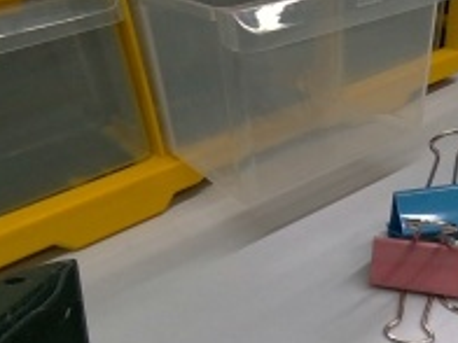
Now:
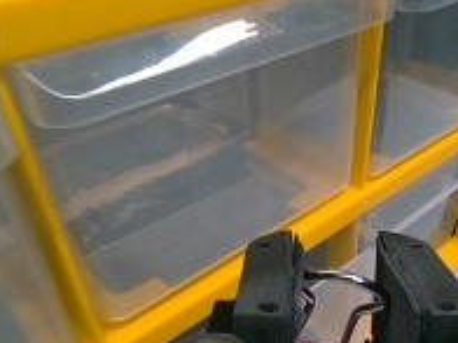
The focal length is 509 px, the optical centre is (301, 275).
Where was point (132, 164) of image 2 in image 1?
out of view
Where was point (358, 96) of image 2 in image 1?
out of view
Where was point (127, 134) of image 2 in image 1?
out of view
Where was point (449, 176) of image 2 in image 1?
out of view
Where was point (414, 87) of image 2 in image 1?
out of view
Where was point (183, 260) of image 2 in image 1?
out of view
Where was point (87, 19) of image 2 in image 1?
out of view
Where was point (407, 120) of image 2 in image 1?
out of view
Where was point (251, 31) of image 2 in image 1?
out of view
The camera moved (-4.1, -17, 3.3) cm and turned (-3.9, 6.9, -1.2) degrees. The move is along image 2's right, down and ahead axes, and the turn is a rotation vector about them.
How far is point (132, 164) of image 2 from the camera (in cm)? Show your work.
Match in image 1: out of view, so can't triangulate
Depth by eye ≈ 13.1 cm
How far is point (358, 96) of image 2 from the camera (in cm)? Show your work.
Match in image 1: out of view, so can't triangulate
Depth by eye ≈ 18.7 cm
